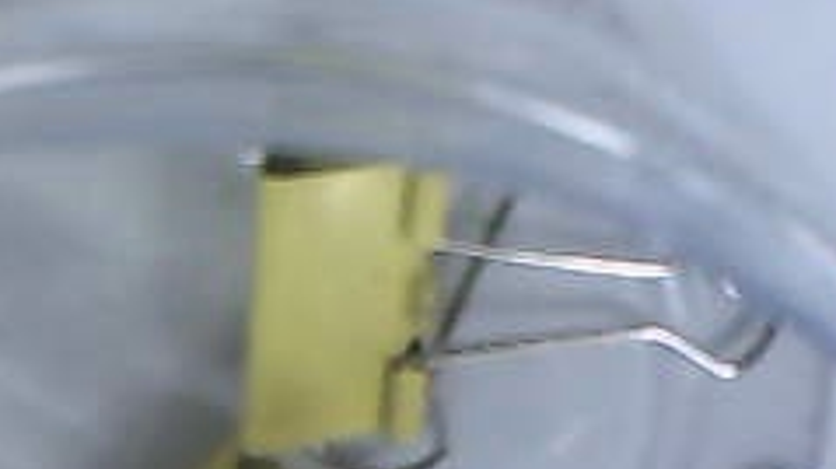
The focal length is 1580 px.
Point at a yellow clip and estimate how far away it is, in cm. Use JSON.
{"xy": [351, 232], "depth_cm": 13.3}
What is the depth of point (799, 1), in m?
0.136
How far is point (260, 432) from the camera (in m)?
0.137
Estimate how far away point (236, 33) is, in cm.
13.7
